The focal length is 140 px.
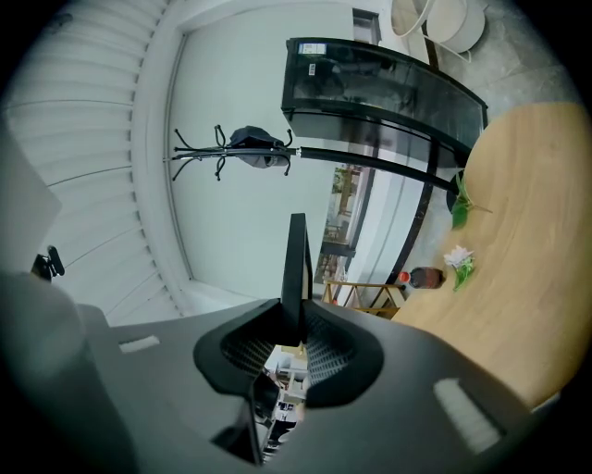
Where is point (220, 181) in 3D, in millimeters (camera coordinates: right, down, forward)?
(-678, -488, 1175)

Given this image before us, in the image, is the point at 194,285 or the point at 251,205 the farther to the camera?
the point at 194,285

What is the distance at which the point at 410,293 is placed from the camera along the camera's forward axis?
0.856 metres

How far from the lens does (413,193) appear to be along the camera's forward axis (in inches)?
30.87

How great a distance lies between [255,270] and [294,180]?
105.5 cm

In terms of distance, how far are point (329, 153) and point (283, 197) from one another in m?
0.651

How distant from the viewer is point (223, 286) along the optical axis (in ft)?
5.782

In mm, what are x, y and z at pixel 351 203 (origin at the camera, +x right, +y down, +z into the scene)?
(542, -287, 1219)

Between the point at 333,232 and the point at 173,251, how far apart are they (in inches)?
81.04

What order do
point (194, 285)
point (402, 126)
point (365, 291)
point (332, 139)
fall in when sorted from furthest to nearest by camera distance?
1. point (194, 285)
2. point (365, 291)
3. point (332, 139)
4. point (402, 126)

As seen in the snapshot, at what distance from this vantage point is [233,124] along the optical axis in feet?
3.056

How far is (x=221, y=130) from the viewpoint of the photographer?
54.2 centimetres

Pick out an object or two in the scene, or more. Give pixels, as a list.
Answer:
- flower sprig (461,257)
- small red-capped bottle (425,277)

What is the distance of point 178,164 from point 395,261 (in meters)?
2.323

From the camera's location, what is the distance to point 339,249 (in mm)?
1300

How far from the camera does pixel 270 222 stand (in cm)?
126.0

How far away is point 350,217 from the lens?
50.15 inches

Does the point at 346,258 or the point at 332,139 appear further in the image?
the point at 346,258
